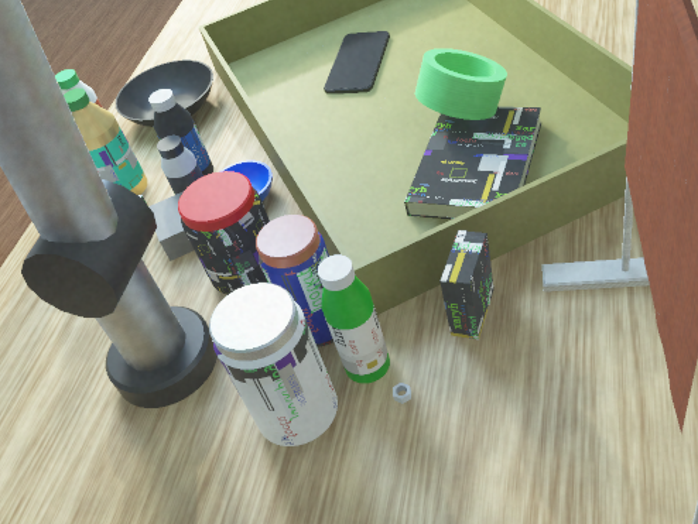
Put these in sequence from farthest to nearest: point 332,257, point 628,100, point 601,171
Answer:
point 628,100, point 601,171, point 332,257

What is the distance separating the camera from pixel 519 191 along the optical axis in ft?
2.54

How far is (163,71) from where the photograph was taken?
3.892 ft

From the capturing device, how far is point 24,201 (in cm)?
61.4

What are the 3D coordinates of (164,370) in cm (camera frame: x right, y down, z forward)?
(-18.2, 10.7, 76.6)

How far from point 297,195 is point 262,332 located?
1.032 ft

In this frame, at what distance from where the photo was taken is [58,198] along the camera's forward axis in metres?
0.61

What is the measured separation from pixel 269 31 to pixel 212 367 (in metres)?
0.62

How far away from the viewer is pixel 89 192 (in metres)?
0.62

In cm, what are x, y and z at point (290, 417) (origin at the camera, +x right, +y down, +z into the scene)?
(-5.1, 13.6, 67.5)

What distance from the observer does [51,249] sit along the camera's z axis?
63.6cm

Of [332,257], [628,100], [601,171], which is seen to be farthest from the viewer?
[628,100]

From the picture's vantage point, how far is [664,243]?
476 mm

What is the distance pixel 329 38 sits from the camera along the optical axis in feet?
3.94

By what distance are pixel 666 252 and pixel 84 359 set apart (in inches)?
24.61

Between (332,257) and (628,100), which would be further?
(628,100)

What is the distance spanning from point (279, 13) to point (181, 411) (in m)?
0.68

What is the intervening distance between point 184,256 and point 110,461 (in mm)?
271

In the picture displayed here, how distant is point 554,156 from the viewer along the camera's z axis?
2.972ft

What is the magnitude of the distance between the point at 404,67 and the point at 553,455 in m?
0.64

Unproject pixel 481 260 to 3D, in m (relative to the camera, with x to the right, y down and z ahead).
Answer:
(0.124, -0.001, 0.723)

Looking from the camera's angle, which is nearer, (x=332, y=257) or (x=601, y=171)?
(x=332, y=257)
